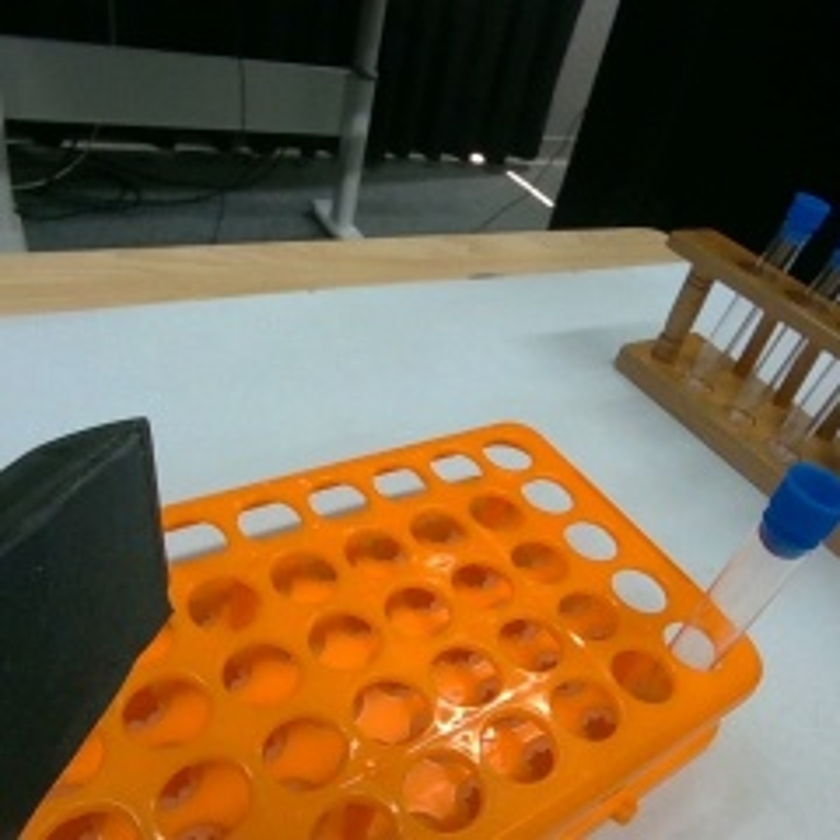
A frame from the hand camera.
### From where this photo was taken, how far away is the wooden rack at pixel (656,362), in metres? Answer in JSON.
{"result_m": 0.426}

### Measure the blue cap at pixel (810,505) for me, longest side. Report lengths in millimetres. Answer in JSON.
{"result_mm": 22}

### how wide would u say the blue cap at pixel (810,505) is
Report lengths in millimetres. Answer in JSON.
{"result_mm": 14}

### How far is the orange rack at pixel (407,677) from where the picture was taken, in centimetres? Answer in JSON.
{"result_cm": 18.8}

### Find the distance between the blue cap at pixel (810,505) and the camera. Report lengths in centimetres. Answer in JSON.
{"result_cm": 17.1}

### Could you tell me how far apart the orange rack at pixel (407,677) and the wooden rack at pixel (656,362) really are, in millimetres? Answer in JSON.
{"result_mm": 284}

